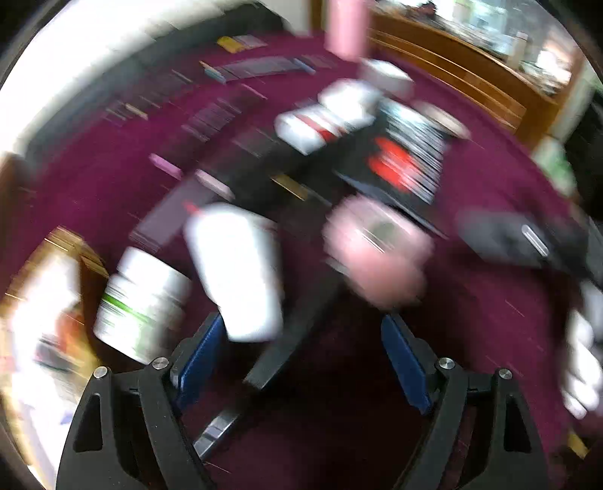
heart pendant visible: No
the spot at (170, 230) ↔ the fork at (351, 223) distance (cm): Not in view
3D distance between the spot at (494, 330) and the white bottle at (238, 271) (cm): 16.6
